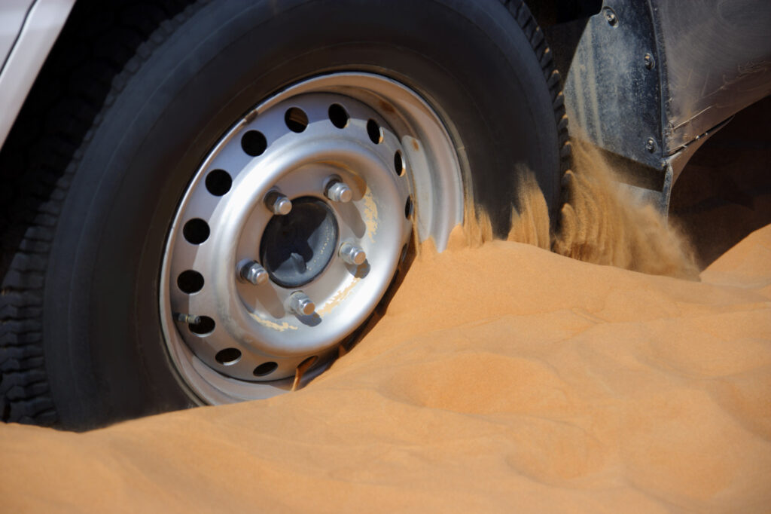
[request] Test: the wheel center cap width greater than 0.05 m?
[reply] Yes.
[request] Tell me the actual length of the silver steel wheel rim. Reply in plain English.
[reply] 0.42 m end to end.
